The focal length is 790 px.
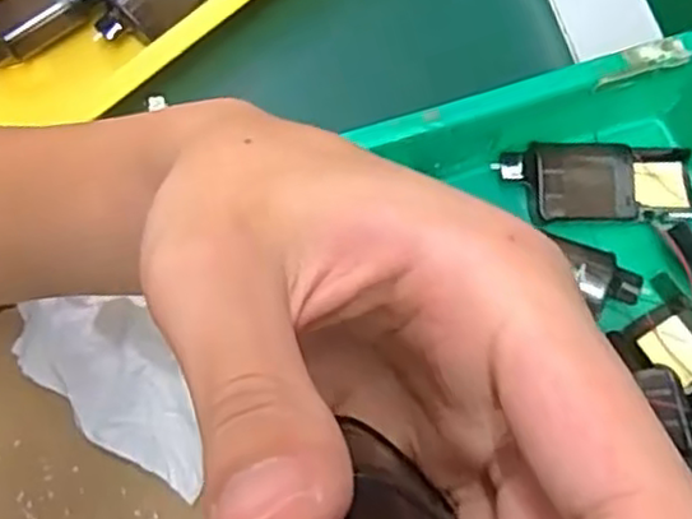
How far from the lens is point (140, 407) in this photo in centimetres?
35.7

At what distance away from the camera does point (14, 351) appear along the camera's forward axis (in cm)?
36.5

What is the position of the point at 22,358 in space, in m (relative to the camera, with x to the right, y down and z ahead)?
(-0.148, 0.044, 0.360)

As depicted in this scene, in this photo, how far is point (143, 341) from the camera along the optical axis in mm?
361

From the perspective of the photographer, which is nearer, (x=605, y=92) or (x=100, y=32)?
(x=605, y=92)

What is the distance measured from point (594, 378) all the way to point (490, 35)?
34.6cm

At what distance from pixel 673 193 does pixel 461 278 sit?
0.949ft

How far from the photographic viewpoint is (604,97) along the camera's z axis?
363 mm

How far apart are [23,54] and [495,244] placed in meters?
0.351

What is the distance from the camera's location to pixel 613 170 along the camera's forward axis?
1.238ft

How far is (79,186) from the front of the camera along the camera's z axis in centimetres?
21.9

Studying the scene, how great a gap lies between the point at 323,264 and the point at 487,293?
0.030m

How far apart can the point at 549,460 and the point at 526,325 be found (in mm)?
19

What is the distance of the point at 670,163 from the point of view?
0.392 metres

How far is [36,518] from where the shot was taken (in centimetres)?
35.7

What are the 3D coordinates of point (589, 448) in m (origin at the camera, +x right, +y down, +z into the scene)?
(0.030, 0.023, 0.112)

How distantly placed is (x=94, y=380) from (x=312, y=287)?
0.244 meters

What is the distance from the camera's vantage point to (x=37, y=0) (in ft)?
1.294

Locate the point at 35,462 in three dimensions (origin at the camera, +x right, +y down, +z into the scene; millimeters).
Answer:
(-139, 88, 360)
